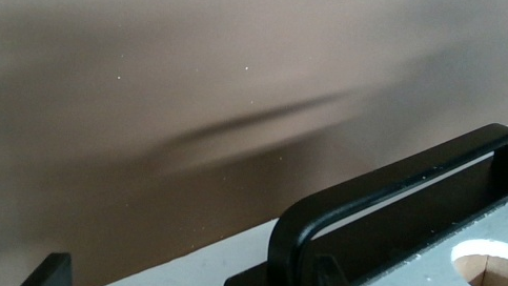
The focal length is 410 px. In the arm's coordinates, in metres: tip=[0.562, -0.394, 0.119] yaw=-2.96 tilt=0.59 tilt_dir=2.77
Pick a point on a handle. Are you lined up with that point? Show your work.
Handle: at (330, 205)
Where the gripper would land: (104, 142)
Error right in the picture: about 0.051 m
Error up in the picture: about 0.022 m (as if seen from straight overhead; perspective puts the point's pixel below the landing spot)
Picture right, in the arm's axes = (cos(yaw), sin(yaw)) = (cos(-2.96), sin(-2.96)) = (-0.984, -0.181)
Picture up, in the arm's axes = (-sin(yaw), cos(yaw)) = (0.181, -0.984)
Move = error right * picture right + error up * picture up = 0.051 * (-0.984, -0.181) + 0.022 * (0.181, -0.984) = (-0.046, -0.031) m
Goal = tip + move = (0.562, -0.394) + (-0.046, -0.031) = (0.516, -0.425) m
Distance to move = sqrt((-0.046)^2 + (-0.031)^2) = 0.055 m
Lined up (within 0.02 m)? 0.055 >= 0.02, so no
